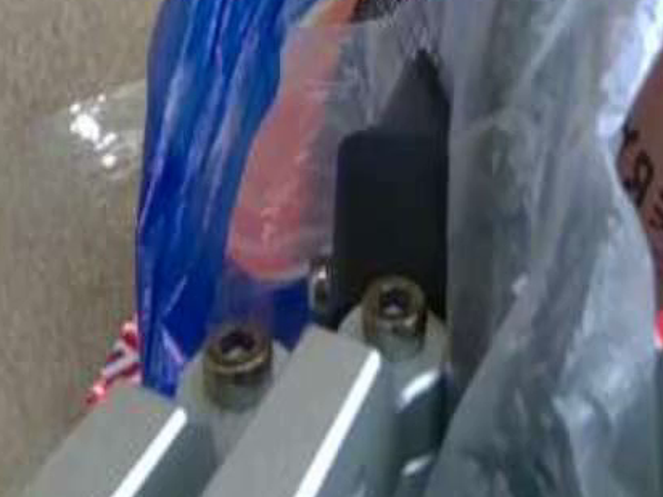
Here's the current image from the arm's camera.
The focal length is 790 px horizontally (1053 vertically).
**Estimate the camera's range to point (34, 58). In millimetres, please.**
395 millimetres

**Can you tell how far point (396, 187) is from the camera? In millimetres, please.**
128 millimetres

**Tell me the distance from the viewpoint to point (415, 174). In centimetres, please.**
12.8 centimetres

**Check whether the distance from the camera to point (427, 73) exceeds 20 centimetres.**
Nope

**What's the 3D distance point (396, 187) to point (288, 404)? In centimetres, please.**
4.8 centimetres

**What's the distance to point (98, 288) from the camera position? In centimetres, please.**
40.7 centimetres

